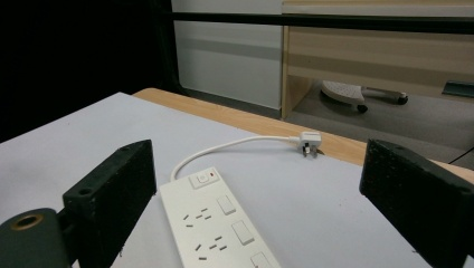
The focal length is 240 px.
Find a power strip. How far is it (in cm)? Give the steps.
Pixel: (218, 238)
Endpoints: (176, 242), (246, 216)
Size in the image = √((246 − 176)² + (242 − 216)²) = 75 px
True size ≈ 8.3 cm
Depth = focal length × true size / size in the image = 240 × 8.3 / 75 = 26.6 cm
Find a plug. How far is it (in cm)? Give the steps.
Pixel: (310, 136)
Endpoints: (299, 144), (320, 144)
Size in the image = 320 − 299 = 21 px
True size ≈ 3.5 cm
Depth = focal length × true size / size in the image = 240 × 3.5 / 21 = 40.0 cm
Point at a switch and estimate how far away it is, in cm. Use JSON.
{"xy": [246, 237], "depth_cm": 26.1}
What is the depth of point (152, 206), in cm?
33.8
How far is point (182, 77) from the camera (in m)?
2.02
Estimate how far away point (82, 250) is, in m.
0.06
